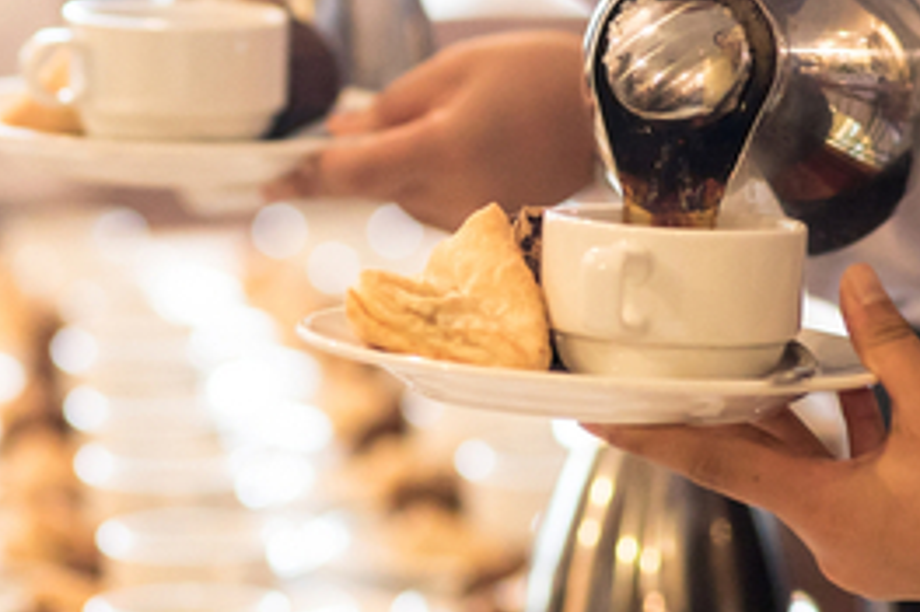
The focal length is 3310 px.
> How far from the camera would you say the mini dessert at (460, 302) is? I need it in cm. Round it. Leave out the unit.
105
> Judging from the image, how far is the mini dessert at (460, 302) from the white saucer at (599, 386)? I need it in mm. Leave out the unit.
64
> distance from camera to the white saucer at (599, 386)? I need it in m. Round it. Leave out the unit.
1.00
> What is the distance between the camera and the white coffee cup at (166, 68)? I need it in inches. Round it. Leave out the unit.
50
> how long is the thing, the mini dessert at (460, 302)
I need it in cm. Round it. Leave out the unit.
6
